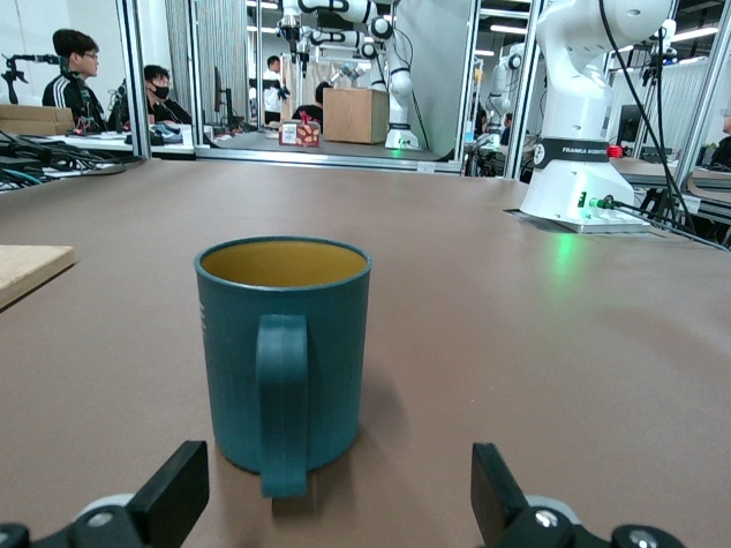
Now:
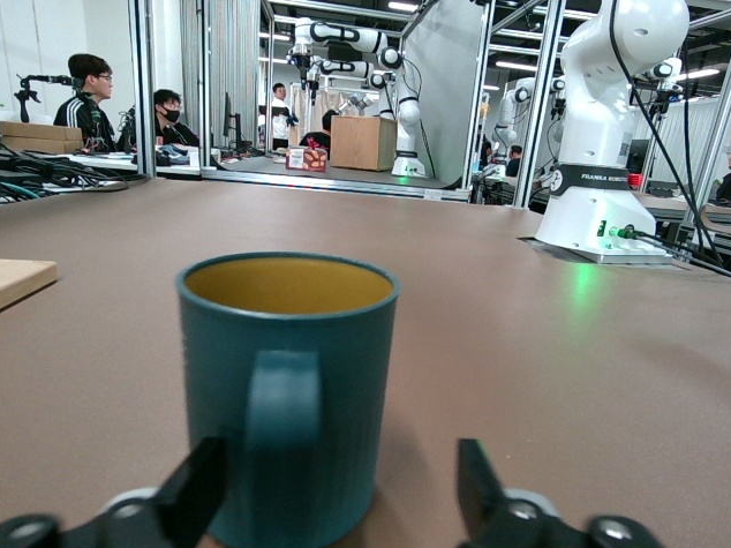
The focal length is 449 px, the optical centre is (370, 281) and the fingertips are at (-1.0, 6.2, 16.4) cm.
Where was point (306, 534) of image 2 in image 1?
[302, 457]
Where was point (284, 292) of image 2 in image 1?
[280, 269]
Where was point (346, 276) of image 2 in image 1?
[329, 255]
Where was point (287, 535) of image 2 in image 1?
[288, 458]
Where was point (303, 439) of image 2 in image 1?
[296, 381]
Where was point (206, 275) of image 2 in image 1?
[218, 257]
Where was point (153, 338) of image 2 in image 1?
[167, 313]
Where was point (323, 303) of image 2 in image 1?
[310, 278]
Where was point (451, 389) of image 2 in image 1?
[429, 347]
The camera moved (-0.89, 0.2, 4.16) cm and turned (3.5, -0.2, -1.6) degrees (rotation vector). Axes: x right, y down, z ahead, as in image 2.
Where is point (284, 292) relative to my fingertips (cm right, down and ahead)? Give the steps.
Match in image 1: (280, 269)
Lens distortion: small
Corrected for the turn = (280, 269) rotated by (-3.5, 0.2, 1.6) degrees = (282, 294)
Parallax in x = 282 - 284 = -2 px, too small to triangulate
Estimated depth ≈ 19.7 cm
Right of the camera = (x - centre x) * depth / focal length = (284 - 370) * 19.7 / 449 = -3.8 cm
Down from the camera = (y - centre y) * depth / focal length = (292 - 281) * 19.7 / 449 = 0.5 cm
Offset = (right, down, depth) - fingertips = (-3.8, 0.5, 19.7) - (-1.0, 6.2, 16.4) = (-2.8, -5.7, 3.3) cm
Between the fingers? no
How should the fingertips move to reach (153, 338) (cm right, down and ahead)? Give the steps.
Match in image 1: (167, 313)
Lens distortion: small, but the parallax is too slight for a reliable depth
Estimated depth ≈ 31.9 cm
Right of the camera = (x - centre x) * depth / focal length = (153 - 370) * 31.9 / 449 = -15.4 cm
Down from the camera = (y - centre y) * depth / focal length = (338 - 281) * 31.9 / 449 = 4.0 cm
Offset = (right, down, depth) - fingertips = (-15.4, 4.0, 31.9) - (-1.0, 6.2, 16.4) = (-14.4, -2.2, 15.5) cm
Between the fingers? no
